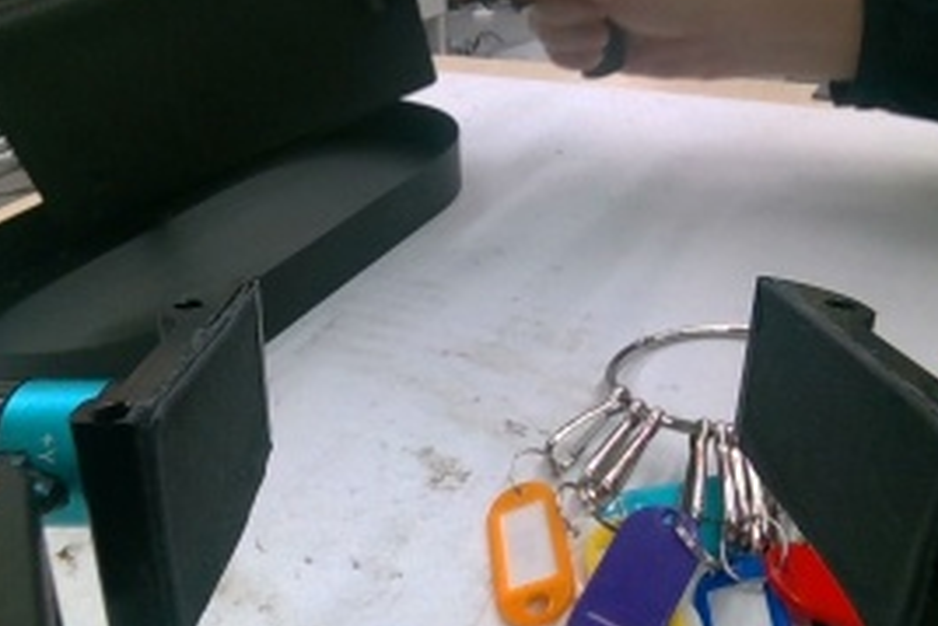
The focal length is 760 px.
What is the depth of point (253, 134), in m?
0.35
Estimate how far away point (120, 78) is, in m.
0.31
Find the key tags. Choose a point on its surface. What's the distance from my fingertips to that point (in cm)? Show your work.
Where the fingertips would meet: pixel (502, 371), depth ≈ 11.4 cm
Key tags: pixel (642, 585), depth ≈ 18.9 cm
Forward = object depth − fingertip depth = 18.9 − 11.4 = 7.5 cm
Right of the fingertips ≈ 4.1 cm
Down from the fingertips ≈ 5.8 cm
Straight-line distance = √(forward² + right² + down²) = √(7.5² + 4.1² + 5.8²) = 10.3 cm
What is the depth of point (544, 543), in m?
0.21
